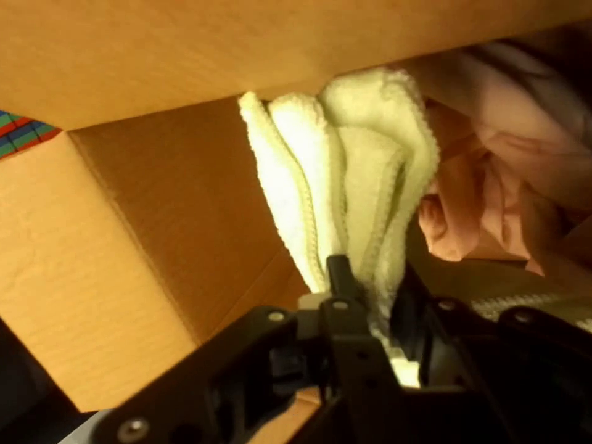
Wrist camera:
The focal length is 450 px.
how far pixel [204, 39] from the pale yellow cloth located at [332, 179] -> About 2.5 in.
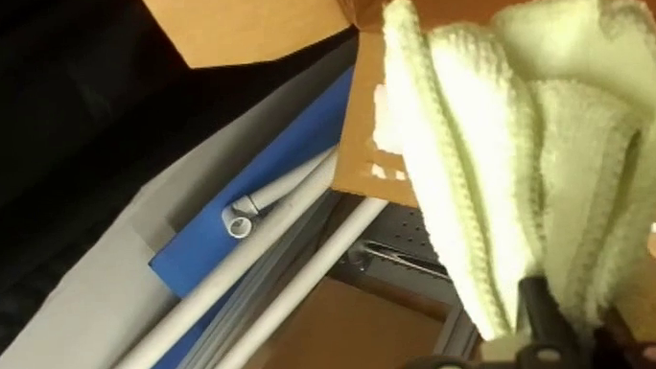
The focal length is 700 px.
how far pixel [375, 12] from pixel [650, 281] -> About 13.9 in.
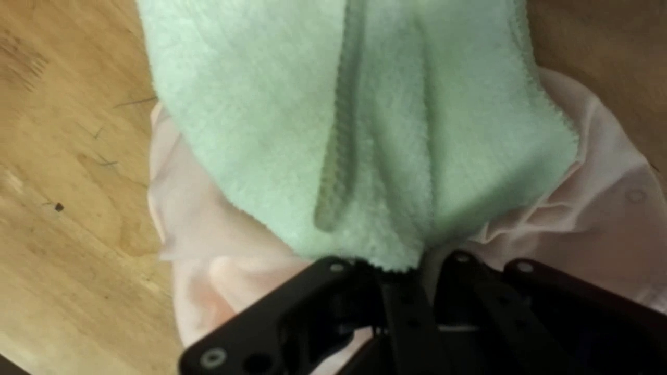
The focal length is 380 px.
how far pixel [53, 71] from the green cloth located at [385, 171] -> About 6.9 in.
